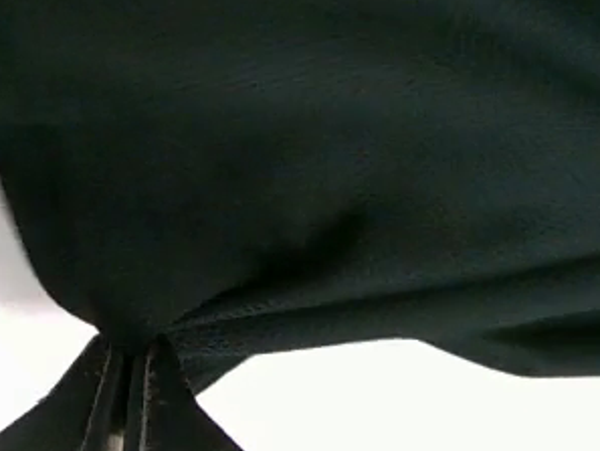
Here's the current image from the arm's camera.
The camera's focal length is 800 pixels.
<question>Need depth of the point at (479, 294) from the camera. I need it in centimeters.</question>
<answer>Roughly 21.6 centimetres from the viewpoint.</answer>
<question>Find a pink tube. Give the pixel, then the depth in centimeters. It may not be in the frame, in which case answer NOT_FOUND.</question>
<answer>NOT_FOUND</answer>
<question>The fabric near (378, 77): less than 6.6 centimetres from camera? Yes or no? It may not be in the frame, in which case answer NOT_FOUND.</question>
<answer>no</answer>
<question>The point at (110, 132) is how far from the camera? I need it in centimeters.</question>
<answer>It's roughly 14.8 centimetres from the lens.</answer>
